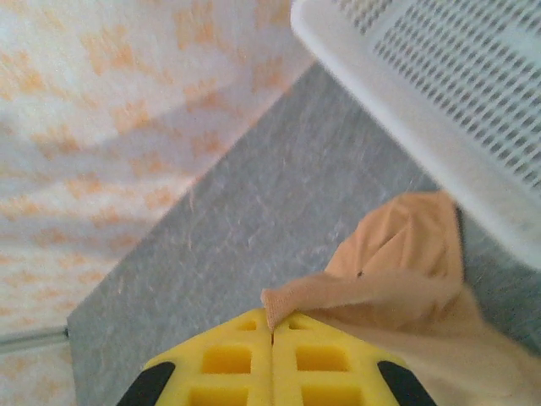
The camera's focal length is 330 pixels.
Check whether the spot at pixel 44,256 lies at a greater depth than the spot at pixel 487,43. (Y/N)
Y
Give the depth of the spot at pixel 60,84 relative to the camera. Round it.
35 cm
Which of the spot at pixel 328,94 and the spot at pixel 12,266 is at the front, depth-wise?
the spot at pixel 328,94
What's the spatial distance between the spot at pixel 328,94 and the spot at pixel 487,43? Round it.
18 cm
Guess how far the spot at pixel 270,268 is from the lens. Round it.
45 cm
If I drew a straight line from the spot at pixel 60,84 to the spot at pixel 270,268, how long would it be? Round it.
33 cm
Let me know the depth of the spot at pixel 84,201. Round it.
51 cm
